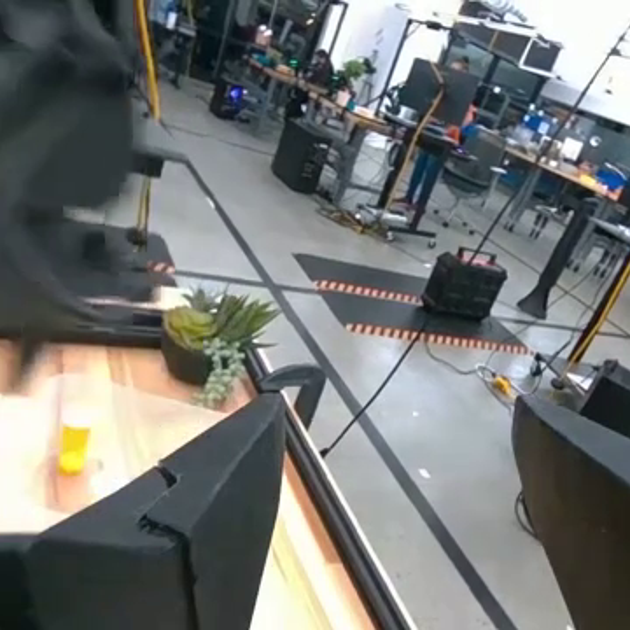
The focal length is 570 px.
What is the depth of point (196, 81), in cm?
579.4
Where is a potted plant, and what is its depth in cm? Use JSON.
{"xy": [214, 326], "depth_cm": 69.7}
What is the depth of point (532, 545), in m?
2.060
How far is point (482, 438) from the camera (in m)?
2.599
